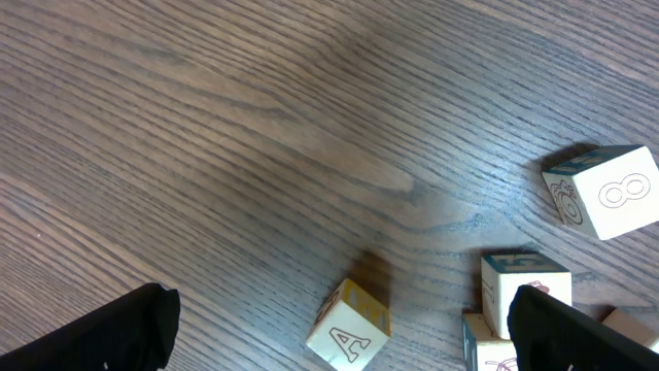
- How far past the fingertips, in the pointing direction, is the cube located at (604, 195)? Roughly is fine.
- ~51 millimeters
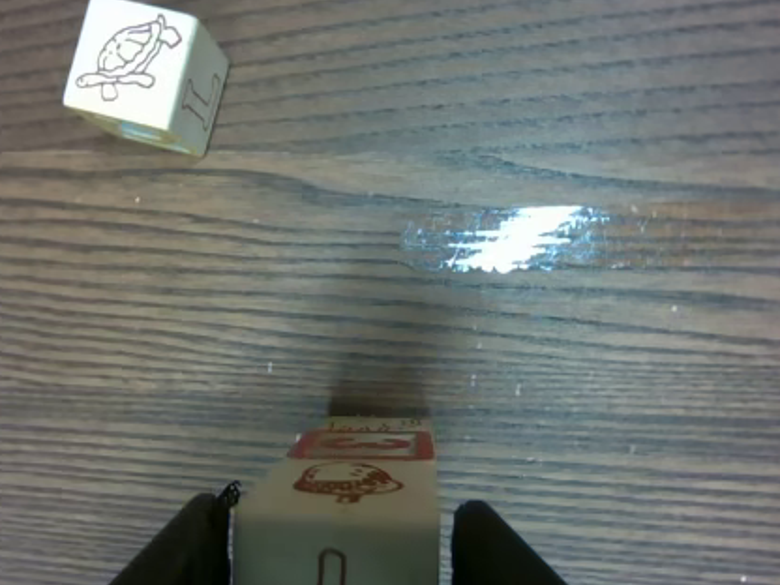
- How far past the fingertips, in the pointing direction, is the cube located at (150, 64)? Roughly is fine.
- ~95 millimeters
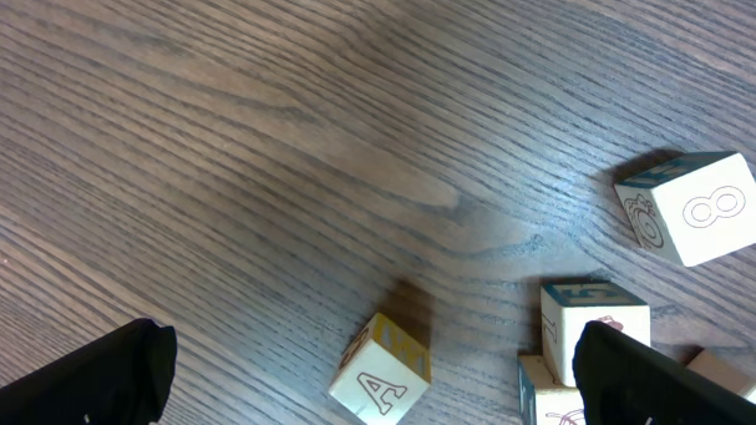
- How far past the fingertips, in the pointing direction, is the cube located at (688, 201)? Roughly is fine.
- ~53 millimeters
